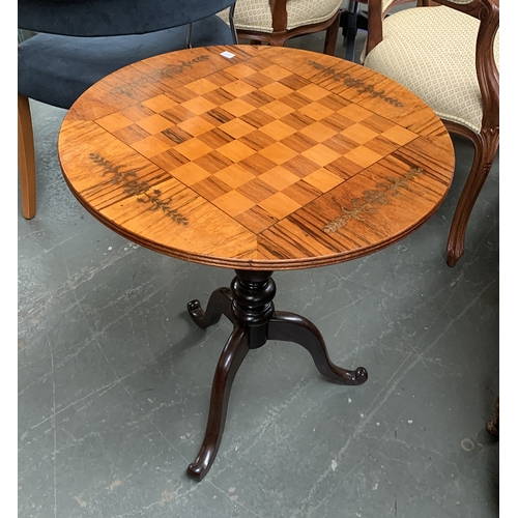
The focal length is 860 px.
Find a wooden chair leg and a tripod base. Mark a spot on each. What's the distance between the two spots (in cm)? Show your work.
Wooden chair leg: at (471, 192), depth ≈ 212.4 cm
Tripod base: at (252, 337), depth ≈ 175.3 cm
Gap across the image ≈ 62.7 cm
Depth gap = 212.4 - 175.3 = 37.1 cm
Total distance = sqrt(gap across the image^2 + depth gap^2) = sqrt(62.7^2 + 37.1^2) = 72.9 cm
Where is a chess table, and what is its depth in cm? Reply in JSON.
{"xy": [254, 179], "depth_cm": 149.4}
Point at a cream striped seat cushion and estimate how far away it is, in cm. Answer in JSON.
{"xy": [434, 60], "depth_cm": 206.6}
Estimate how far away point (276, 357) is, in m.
1.975
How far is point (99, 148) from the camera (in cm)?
153.5
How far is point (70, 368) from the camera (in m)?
1.926
